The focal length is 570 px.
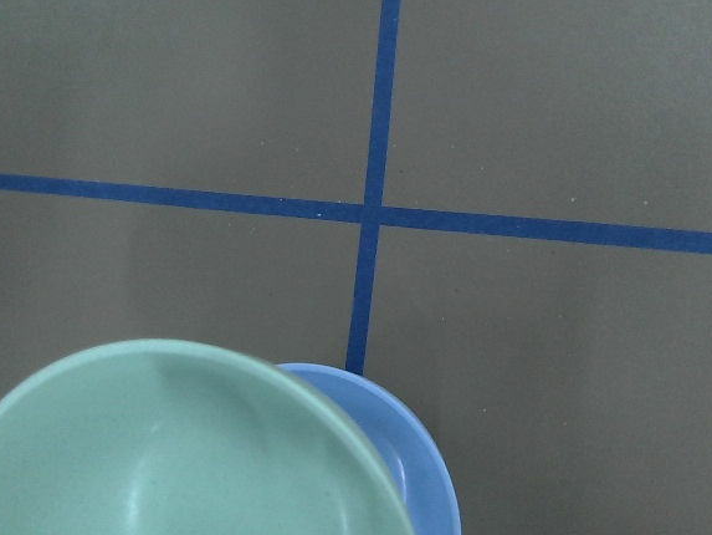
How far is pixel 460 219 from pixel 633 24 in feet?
0.396

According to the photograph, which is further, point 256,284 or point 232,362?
point 256,284

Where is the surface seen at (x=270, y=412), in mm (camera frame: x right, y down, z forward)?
(-27, 47, 184)

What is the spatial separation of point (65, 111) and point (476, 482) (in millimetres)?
319

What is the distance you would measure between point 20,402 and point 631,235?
0.254 m

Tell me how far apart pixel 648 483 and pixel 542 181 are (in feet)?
0.490

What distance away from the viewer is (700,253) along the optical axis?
25.8cm

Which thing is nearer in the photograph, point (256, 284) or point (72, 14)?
point (256, 284)

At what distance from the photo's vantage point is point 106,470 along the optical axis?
19.1 cm

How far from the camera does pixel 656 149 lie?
0.264m

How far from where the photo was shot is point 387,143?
0.980 ft

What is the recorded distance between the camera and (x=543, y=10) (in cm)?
28.0

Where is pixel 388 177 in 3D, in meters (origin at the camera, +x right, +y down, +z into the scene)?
(0.017, -0.047, 0.298)

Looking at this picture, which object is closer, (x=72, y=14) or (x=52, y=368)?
(x=52, y=368)

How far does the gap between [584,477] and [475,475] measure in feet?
0.168

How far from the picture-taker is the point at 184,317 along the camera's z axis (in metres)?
0.326

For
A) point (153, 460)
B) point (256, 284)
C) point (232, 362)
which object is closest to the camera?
point (232, 362)

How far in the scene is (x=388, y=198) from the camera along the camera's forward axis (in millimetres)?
298

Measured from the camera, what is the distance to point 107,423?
0.186 meters

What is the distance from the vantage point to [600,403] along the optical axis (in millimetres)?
267

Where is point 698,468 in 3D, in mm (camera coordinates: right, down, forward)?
(156, 91, 255)

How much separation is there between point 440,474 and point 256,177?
0.596ft

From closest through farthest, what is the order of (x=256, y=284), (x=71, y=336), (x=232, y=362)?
(x=232, y=362)
(x=256, y=284)
(x=71, y=336)
